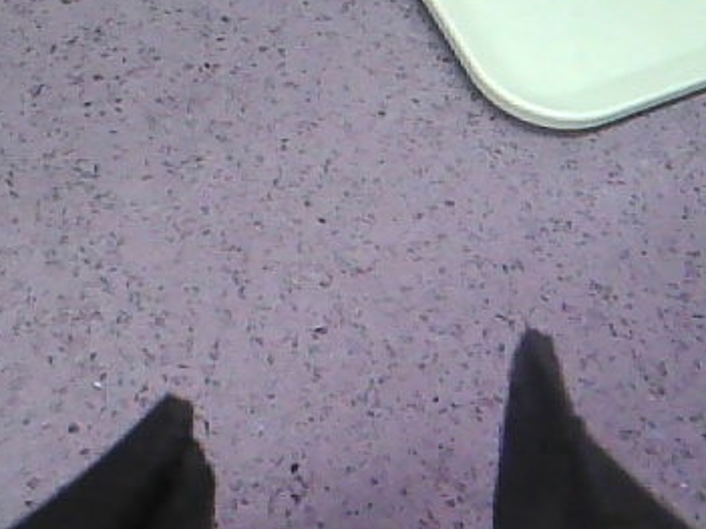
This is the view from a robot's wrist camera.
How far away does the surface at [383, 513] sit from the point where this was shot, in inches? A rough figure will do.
The surface at [383, 513] sits about 10 inches away.
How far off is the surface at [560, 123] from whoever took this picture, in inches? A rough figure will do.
Somewhere near 13 inches.
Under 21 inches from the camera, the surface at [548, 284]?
Yes.
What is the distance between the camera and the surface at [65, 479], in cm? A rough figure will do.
That's 26 centimetres.
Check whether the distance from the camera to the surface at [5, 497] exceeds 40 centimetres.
No.
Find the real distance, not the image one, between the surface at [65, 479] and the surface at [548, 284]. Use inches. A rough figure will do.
They're about 6 inches apart.
